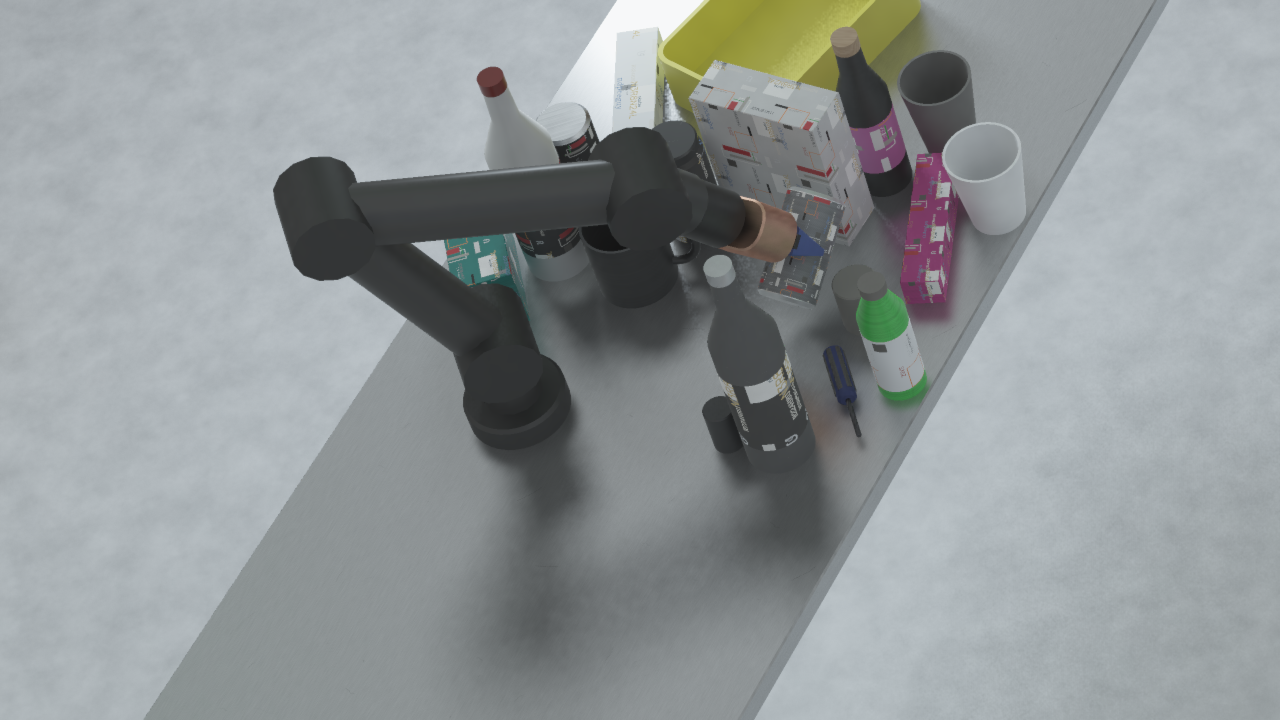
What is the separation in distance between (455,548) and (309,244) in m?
0.421

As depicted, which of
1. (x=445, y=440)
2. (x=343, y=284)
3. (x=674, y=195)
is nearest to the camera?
(x=674, y=195)

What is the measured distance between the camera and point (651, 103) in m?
5.232

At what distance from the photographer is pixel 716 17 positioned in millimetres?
5285

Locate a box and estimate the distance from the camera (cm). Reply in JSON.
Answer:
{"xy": [780, 140], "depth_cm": 497.3}

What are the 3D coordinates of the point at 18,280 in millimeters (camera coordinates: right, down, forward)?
(-896, -115, 6600)

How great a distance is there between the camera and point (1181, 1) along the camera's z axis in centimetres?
639.4

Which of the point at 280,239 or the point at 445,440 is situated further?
the point at 280,239

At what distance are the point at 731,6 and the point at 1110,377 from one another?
96.9 cm

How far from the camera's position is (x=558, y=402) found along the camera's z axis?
16.356 ft

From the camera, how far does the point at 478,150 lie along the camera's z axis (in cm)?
654.2

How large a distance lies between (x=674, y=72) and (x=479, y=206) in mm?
554

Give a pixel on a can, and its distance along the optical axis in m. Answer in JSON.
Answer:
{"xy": [804, 271], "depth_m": 4.938}

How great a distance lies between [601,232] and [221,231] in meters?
1.563

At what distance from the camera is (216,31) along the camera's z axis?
22.412 feet

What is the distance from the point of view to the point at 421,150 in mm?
6570

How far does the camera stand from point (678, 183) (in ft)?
15.555

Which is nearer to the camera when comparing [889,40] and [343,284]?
[889,40]

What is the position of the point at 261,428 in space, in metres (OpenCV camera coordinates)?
(-0.521, 0.094, 6.304)
